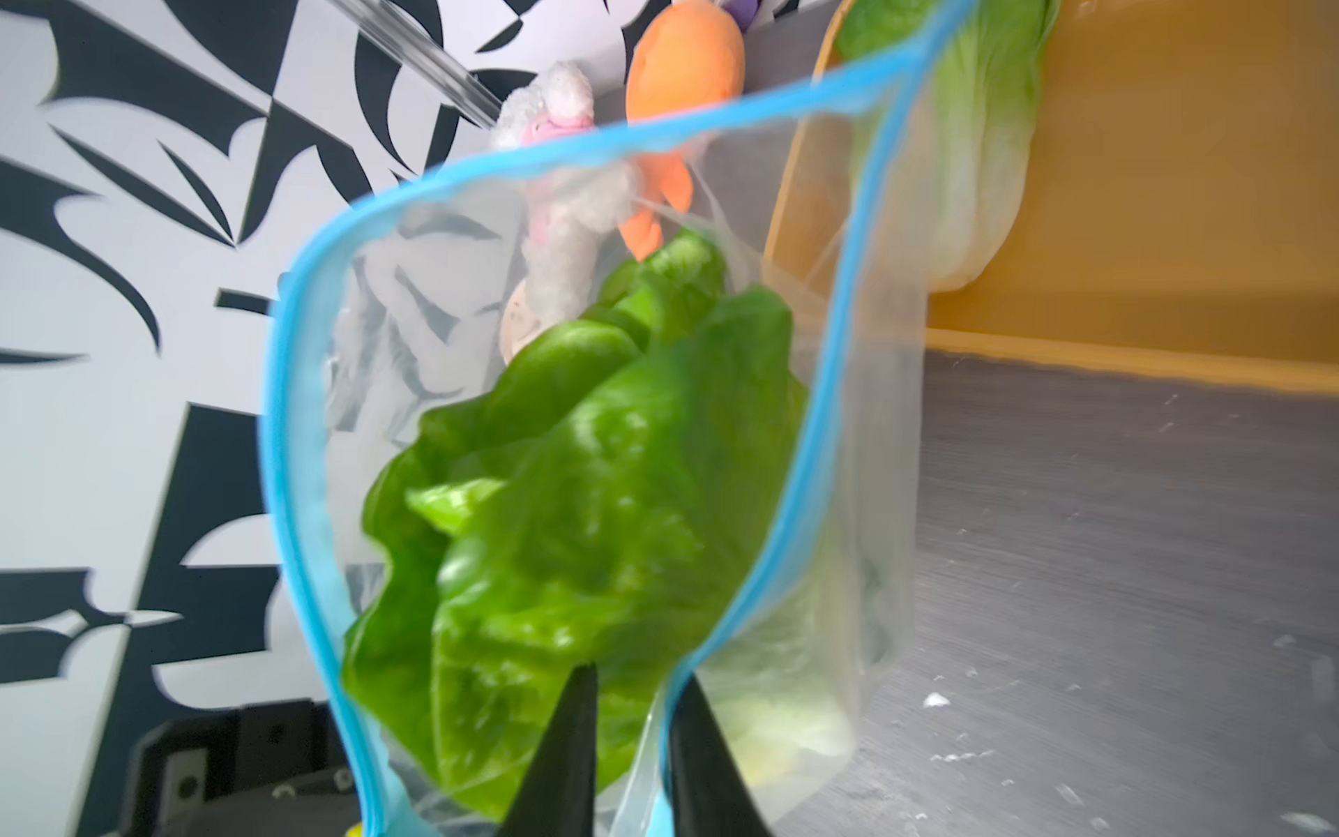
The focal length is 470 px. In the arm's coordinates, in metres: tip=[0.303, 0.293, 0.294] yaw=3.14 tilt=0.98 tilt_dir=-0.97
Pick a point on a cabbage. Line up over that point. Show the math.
Cabbage: at (987, 74)
Spot straight below the gripper: (649, 689)
Offset right in the picture ≈ 0.083 m
Offset up in the picture ≈ 0.249 m
Picture right, in the arm's axes = (cos(yaw), sin(yaw)) = (cos(3.14), sin(3.14)) = (-1.000, 0.002)
Picture up, in the arm's axes = (-sin(yaw), cos(yaw)) = (-0.002, -1.000)
Move = offset right × picture right + offset up × picture up = 0.083 × (-1.000, 0.002) + 0.249 × (-0.002, -1.000) = (-0.083, -0.249) m
Goal = tip + move = (0.303, 0.293) + (-0.083, -0.249) = (0.220, 0.044) m
Distance to move = √((-0.083)² + (-0.249)²) = 0.262 m
Lined up before the move (within 0.02 m)? 0.262 ≥ 0.02, so no
